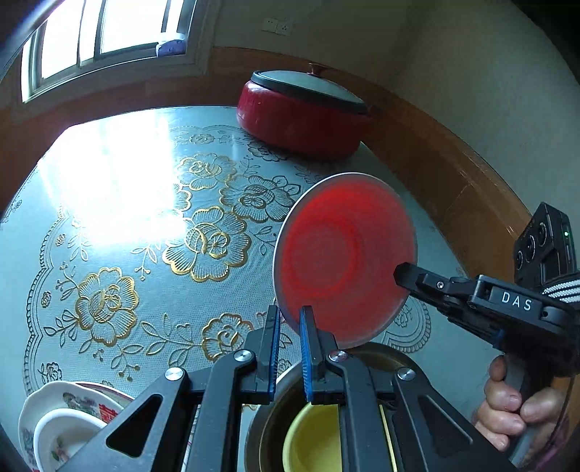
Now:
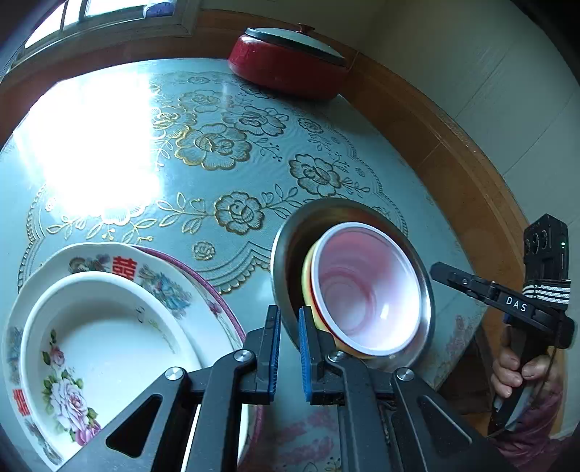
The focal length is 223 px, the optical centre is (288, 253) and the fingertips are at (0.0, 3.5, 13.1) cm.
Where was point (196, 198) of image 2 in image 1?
[182, 322]
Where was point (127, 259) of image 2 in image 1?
[110, 409]
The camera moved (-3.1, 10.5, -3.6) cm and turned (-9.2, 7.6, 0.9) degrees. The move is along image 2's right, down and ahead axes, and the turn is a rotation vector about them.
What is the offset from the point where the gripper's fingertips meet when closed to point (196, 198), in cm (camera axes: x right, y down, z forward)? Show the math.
In image 1: (182, 322)
Lens distortion: too large to triangulate
Estimated depth ≈ 23.7 cm
Right of the camera ≈ -10.6 cm
Down from the camera ≈ -6.4 cm
Offset = (right, down, depth) - fingertips = (-10.6, -6.4, 23.7) - (0.0, 3.5, 13.1) = (-10.6, -9.9, 10.6) cm
Would closing now pinch that exact spot? no
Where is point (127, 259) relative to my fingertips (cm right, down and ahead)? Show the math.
In image 1: (110, 409)
Lens distortion: too large to triangulate
Estimated depth ≈ 12.9 cm
Right of the camera ≈ -11.5 cm
Down from the camera ≈ 0.4 cm
Offset = (right, down, depth) - fingertips = (-11.5, 0.4, 12.9) - (0.0, 3.5, 13.1) = (-11.5, -3.1, -0.2) cm
Would closing now pinch that exact spot? no
